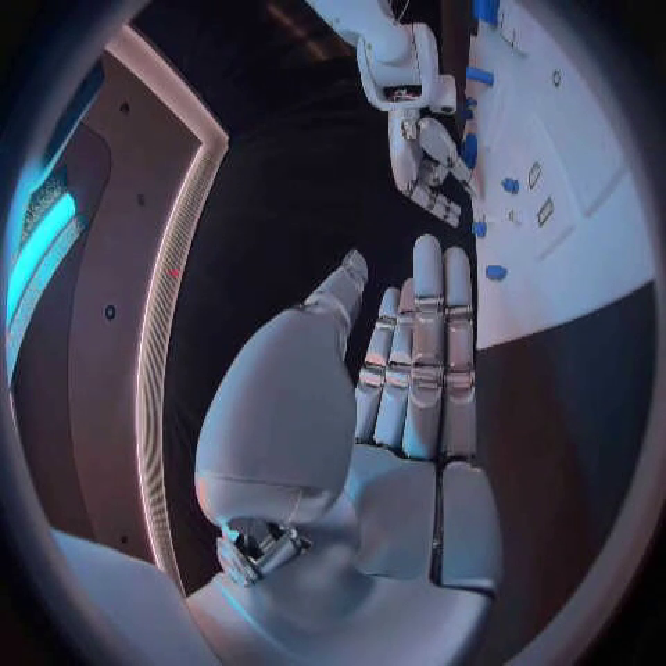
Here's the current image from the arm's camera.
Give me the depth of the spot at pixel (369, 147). around 669 mm
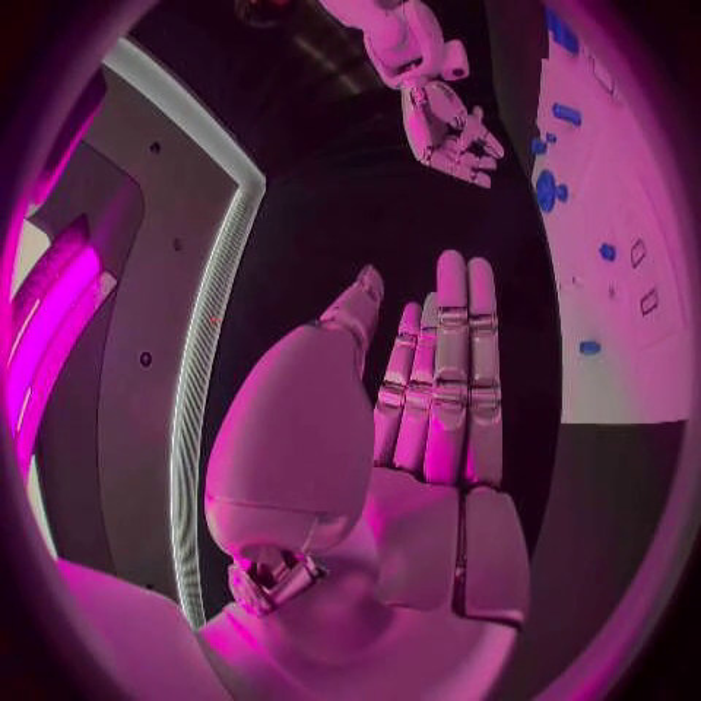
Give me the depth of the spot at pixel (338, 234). around 801 mm
